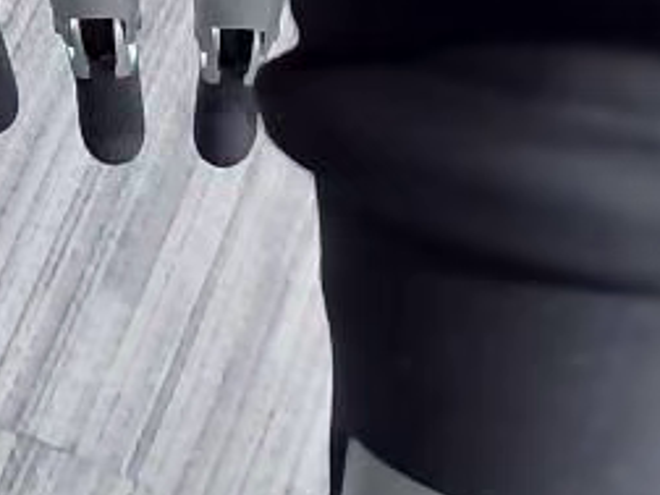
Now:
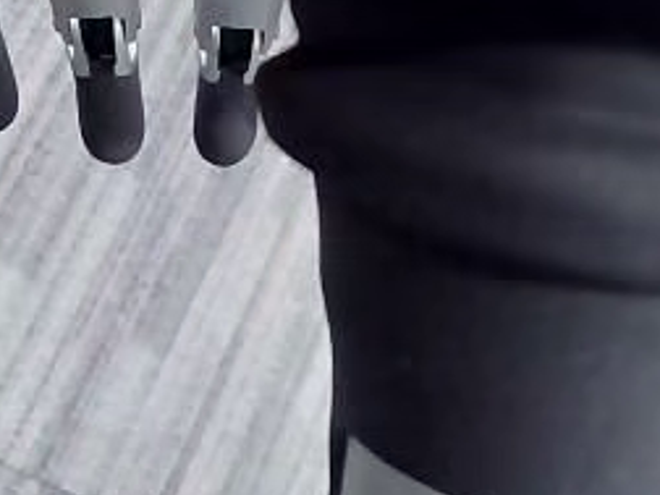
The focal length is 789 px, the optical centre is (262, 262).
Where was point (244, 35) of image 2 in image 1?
on the gripper
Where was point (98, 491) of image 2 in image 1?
[75, 440]
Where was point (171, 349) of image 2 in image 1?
[142, 297]
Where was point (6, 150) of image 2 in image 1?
out of view
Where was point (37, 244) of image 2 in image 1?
out of view
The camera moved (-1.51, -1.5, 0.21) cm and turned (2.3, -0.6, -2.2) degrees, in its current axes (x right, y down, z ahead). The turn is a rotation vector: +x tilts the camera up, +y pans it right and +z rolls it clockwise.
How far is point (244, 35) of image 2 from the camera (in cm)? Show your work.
Match in image 1: it moves with the camera, so can't triangulate
Estimated depth ≈ 13.7 cm
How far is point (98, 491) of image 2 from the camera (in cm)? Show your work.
Match in image 1: (75, 440)
Lens distortion: small
Corrected for the turn = (75, 440) rotated by (-2.3, 0.6, 2.2) degrees = (75, 466)
Parallax in y = 466 - 491 = -25 px
Pixels from centre = 466 - 262 = 204 px
Depth = (focal length * move down - pixels from centre * move ahead) / parallax = (789 * (-1.5) - 204 * 0.21) / (-25) = (-1183.5 - 42.84) / (-25) = -1226.34 / (-25) = 49.1 cm
